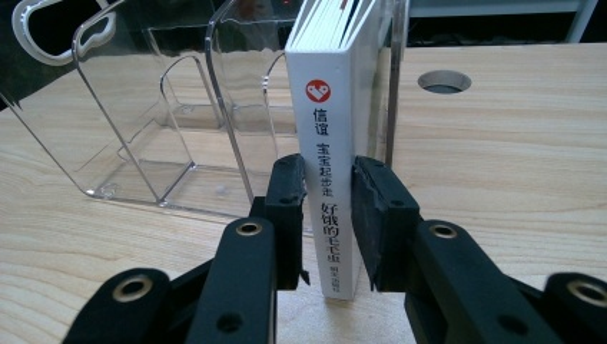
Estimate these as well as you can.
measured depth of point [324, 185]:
10.2 cm
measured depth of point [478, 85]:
29.9 cm
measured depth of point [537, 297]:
6.1 cm
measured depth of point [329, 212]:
11.2 cm
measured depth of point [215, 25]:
13.3 cm
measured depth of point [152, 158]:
21.4 cm
